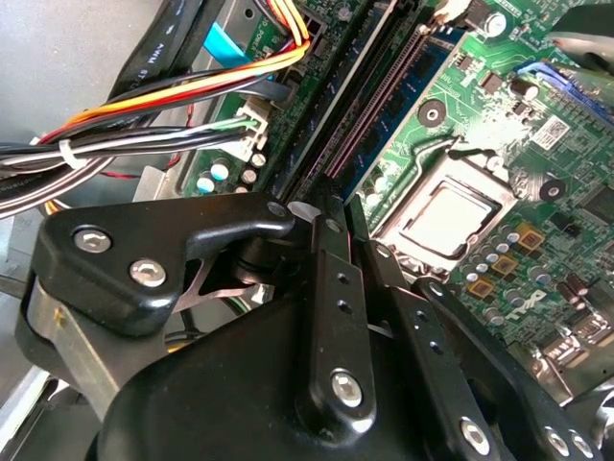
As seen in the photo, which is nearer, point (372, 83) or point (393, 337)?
point (393, 337)

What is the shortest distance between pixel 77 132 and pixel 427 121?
13.2 centimetres

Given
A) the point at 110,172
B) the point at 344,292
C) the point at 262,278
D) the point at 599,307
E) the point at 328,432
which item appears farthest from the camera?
the point at 599,307

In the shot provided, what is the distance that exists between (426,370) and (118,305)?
62mm

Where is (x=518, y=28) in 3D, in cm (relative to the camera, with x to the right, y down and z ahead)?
(8.1, -7.6, 14.4)

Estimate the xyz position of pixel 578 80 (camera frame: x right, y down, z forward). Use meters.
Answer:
(0.096, -0.052, 0.132)

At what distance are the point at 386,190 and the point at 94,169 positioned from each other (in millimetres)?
122

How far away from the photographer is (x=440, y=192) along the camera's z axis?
17.7 cm

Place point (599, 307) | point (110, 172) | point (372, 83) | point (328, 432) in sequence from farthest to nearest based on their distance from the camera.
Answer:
point (599, 307) → point (110, 172) → point (372, 83) → point (328, 432)

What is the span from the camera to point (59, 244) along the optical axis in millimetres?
69

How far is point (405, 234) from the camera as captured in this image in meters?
0.189

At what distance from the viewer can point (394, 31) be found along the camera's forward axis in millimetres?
137

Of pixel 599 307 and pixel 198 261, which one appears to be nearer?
pixel 198 261

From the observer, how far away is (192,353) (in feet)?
0.220

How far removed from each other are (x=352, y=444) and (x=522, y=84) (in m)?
0.149

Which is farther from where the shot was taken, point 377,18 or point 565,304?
point 565,304

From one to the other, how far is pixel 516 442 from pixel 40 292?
0.104 m

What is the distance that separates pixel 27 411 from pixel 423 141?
0.204m

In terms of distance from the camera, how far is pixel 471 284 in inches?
8.12

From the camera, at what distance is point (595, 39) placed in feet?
0.344

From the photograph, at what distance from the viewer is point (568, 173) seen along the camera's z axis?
0.176 metres

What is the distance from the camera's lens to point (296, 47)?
0.121 meters

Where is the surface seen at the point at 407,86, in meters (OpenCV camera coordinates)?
(0.038, -0.052, 0.141)
